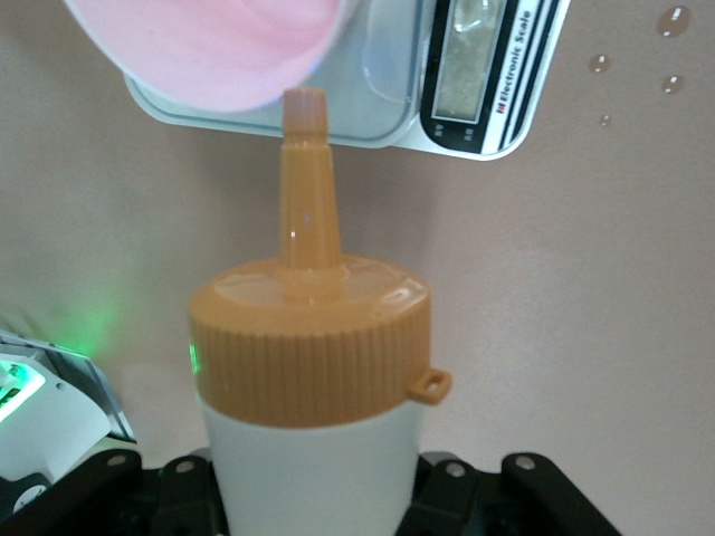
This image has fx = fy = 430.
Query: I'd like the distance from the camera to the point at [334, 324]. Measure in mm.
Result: 142 millimetres
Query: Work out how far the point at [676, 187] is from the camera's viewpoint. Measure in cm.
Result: 22.2 centimetres
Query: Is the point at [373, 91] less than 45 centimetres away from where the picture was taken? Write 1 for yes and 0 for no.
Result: 1
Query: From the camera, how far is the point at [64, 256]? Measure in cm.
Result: 38.0 centimetres
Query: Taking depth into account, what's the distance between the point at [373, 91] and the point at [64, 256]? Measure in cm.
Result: 33.4 centimetres
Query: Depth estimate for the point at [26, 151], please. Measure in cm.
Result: 31.4 centimetres
